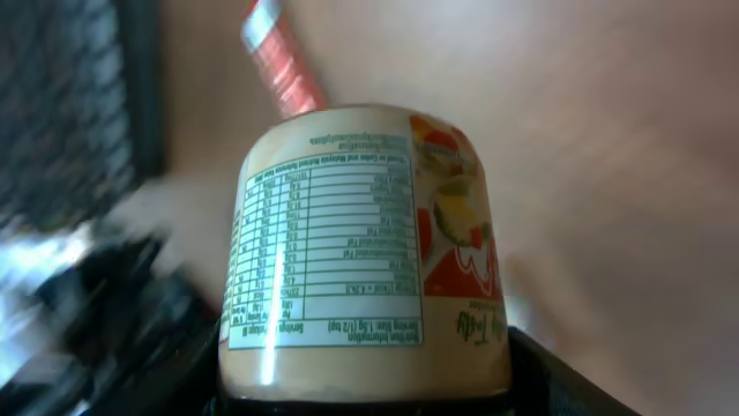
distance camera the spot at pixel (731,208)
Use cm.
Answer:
12.8
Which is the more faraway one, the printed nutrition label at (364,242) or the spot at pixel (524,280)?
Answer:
spot at pixel (524,280)
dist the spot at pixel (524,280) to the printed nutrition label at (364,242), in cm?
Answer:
14.6
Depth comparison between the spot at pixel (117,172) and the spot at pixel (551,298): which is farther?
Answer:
spot at pixel (117,172)
